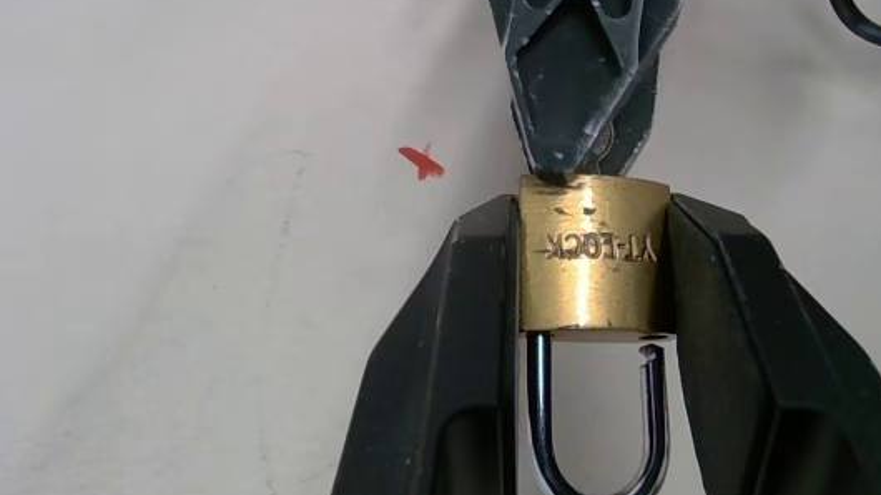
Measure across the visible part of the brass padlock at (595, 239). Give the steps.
True size ≈ 2.3 cm
Edge pixels: (595, 176), (597, 339)
Size in pixels = sqrt((597 - 595)^2 + (339 - 176)^2) = 163 px
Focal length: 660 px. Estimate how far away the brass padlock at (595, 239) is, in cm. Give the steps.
Depth = focal length * true size / size in pixels = 660 * 2.3 / 163 = 9.3 cm
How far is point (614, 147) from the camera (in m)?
0.109
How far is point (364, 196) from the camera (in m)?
0.188
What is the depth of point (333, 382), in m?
0.162
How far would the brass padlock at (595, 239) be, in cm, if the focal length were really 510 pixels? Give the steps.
Depth = focal length * true size / size in pixels = 510 * 2.3 / 163 = 7.2 cm
